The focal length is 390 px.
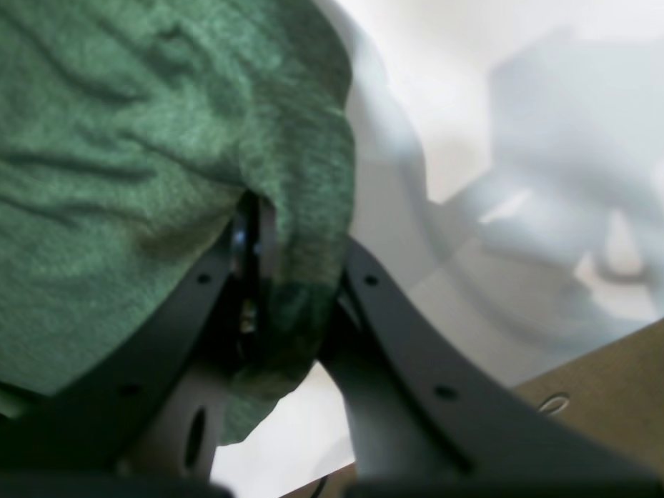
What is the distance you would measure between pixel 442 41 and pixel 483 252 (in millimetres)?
67

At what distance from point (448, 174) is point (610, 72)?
0.155 feet

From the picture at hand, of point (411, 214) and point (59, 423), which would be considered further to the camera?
point (411, 214)

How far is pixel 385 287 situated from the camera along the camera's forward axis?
0.079 m

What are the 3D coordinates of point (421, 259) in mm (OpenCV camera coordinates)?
(31, 4, 143)

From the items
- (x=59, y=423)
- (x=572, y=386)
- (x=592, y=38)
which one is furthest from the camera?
(x=572, y=386)

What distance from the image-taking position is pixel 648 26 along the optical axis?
10.9 centimetres

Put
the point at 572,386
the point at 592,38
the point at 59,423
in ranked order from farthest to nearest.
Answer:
the point at 572,386
the point at 592,38
the point at 59,423

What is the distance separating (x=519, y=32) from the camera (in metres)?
0.112

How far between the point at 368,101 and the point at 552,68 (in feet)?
0.164

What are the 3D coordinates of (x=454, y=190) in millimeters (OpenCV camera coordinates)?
(38, -19, 131)

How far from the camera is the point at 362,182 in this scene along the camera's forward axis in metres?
0.134

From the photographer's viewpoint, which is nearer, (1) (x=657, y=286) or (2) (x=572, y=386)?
(1) (x=657, y=286)

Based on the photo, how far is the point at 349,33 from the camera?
0.113m

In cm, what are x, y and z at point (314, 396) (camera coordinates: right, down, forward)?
(-0.9, 6.7, 17.6)

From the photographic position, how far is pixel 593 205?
129 millimetres

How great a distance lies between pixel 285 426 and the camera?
186mm

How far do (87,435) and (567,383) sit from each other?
4.084 ft

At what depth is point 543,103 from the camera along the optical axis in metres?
0.119

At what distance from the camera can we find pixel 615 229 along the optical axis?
0.131 m

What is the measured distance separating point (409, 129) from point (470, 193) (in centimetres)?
2.8

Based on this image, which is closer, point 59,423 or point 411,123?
point 59,423
